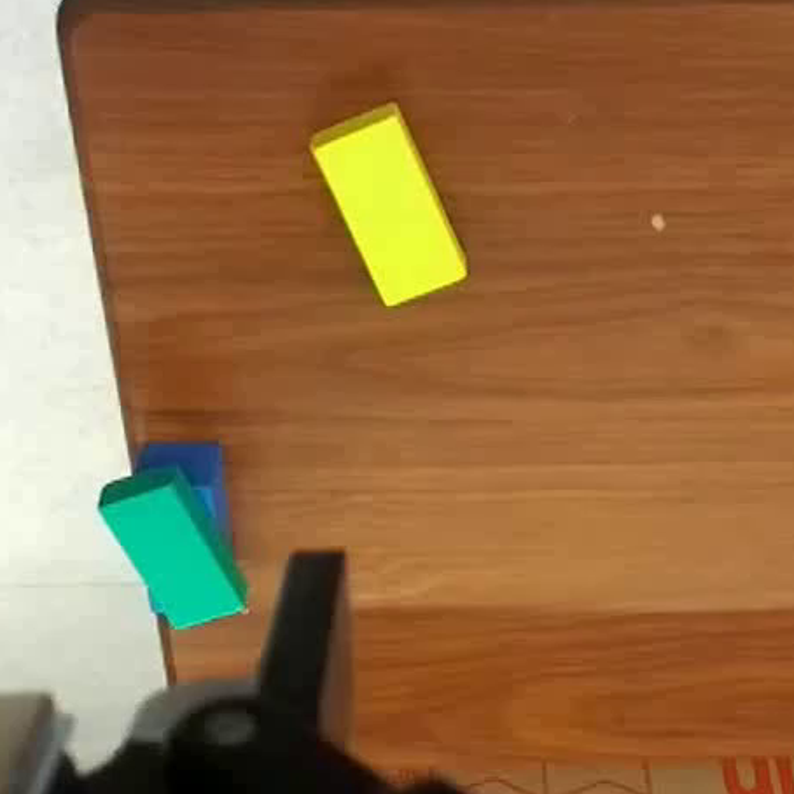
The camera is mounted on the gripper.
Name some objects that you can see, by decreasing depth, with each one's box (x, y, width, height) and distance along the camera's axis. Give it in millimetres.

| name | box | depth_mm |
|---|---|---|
| blue block | [135, 442, 96, 97] | 468 |
| small green block | [98, 467, 150, 163] | 454 |
| yellow rectangular block | [311, 103, 156, 203] | 403 |

